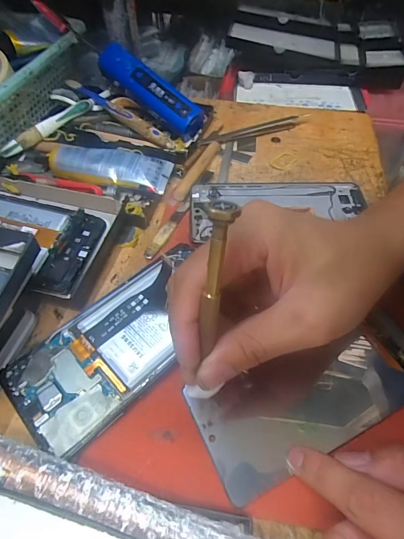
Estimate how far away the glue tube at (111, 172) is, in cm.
32.2
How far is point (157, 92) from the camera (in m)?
0.363
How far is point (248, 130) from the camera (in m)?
0.393
